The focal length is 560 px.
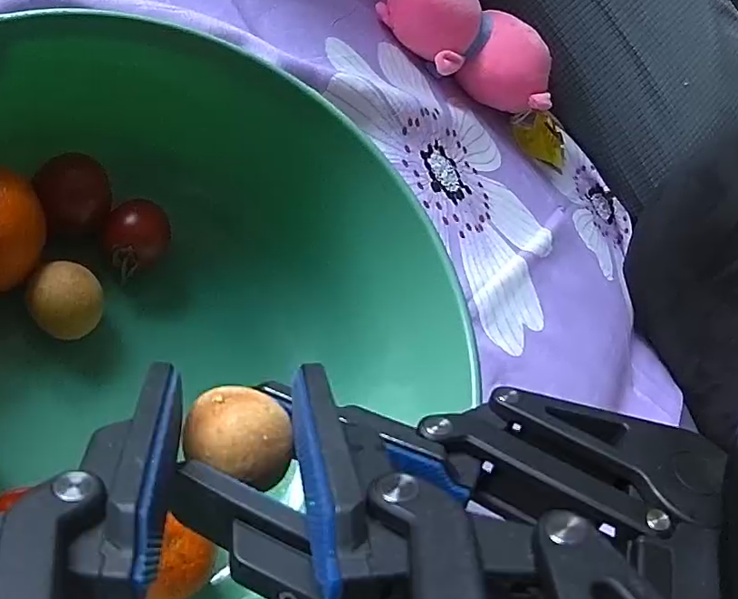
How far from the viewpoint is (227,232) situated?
213 mm

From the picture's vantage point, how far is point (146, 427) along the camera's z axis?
0.090 m

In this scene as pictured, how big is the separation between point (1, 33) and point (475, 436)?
0.175m

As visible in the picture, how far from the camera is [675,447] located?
0.138 meters

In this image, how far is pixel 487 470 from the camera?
5.16 inches

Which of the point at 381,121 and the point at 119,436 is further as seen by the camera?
the point at 381,121

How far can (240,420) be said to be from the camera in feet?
0.376

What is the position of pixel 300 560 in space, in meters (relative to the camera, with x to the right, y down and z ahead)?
(-0.011, 0.049, 0.095)

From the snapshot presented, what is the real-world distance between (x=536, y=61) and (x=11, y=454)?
0.485 meters

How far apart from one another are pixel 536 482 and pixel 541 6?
1.885 ft

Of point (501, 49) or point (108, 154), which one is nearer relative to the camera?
point (108, 154)

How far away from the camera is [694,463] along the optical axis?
5.20 inches

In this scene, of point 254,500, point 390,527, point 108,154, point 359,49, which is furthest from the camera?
point 359,49

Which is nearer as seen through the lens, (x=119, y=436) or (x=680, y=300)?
(x=119, y=436)

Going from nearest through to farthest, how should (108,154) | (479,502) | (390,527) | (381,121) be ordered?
(390,527) → (479,502) → (108,154) → (381,121)

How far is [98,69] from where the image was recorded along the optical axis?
158 mm

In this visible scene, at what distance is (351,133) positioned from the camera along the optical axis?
188mm

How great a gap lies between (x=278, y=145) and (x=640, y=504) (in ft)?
0.542

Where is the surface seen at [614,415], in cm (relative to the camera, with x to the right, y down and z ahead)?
(7.2, 3.4, 14.9)

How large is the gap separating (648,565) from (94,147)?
21.3cm

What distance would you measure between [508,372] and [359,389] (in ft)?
0.507

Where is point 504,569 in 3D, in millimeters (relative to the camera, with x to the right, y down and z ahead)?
(22, 40, 76)

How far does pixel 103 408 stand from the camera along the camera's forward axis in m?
0.170
